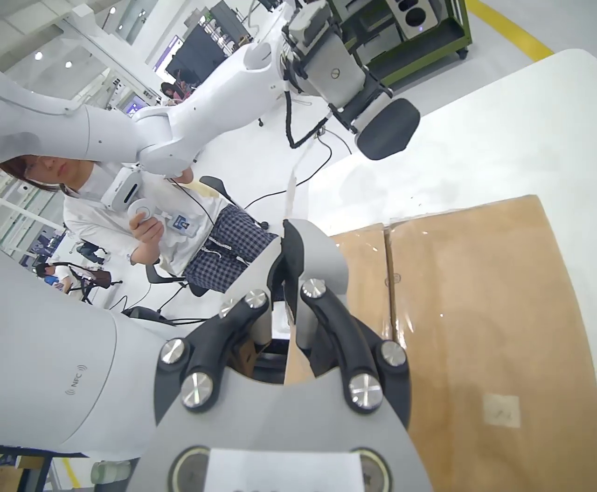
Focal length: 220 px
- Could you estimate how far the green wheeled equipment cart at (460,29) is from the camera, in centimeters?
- 112.2 centimeters
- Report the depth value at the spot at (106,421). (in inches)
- 11.6 inches
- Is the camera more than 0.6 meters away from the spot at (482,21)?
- yes
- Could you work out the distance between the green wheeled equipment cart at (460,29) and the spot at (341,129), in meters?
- 0.897 meters
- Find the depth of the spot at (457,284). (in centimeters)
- 17.3 centimeters
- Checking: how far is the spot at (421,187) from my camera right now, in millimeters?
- 399 millimeters
